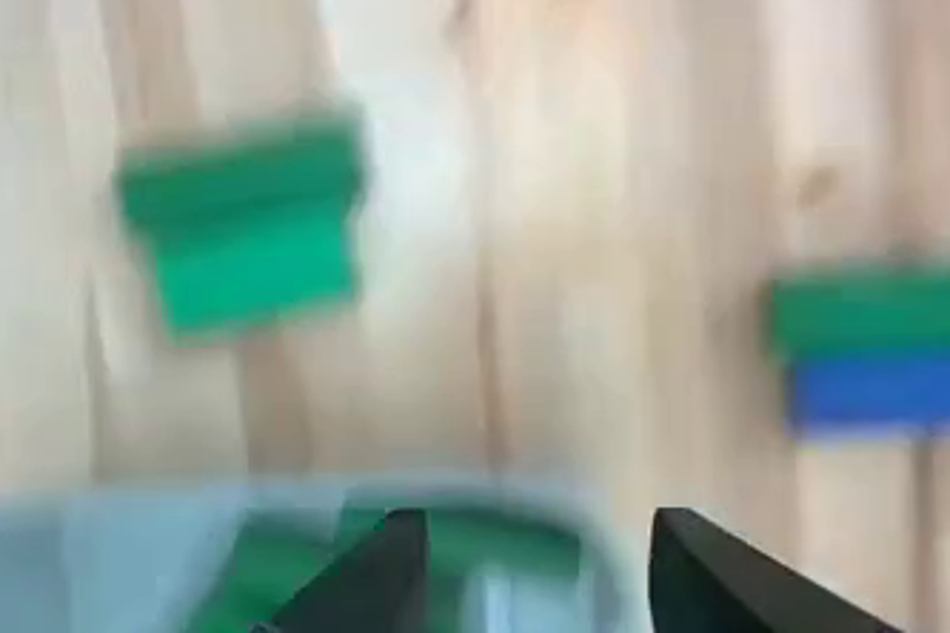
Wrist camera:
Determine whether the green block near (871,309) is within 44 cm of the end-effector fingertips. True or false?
True
